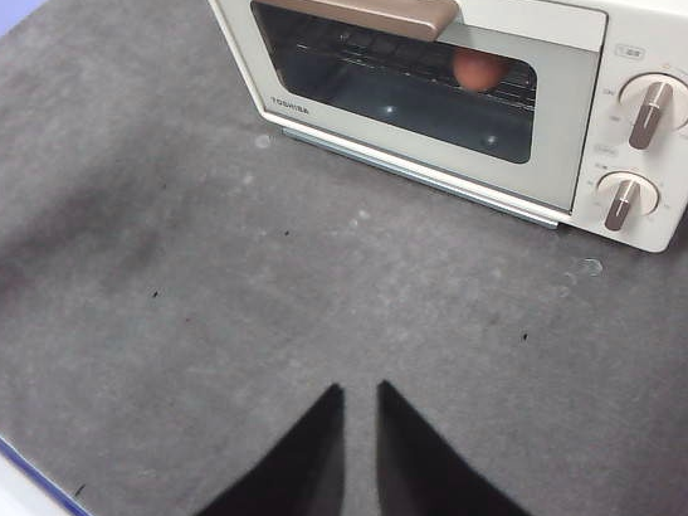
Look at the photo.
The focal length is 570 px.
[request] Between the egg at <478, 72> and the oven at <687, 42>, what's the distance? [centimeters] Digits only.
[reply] 13.6
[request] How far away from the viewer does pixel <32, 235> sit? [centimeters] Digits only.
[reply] 55.2
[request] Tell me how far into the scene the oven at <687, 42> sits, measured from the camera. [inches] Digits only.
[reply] 10.3
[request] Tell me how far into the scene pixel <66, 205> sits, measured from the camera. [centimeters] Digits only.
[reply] 56.6
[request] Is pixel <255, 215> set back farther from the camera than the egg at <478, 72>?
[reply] Yes.
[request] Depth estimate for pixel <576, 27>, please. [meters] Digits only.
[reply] 0.287
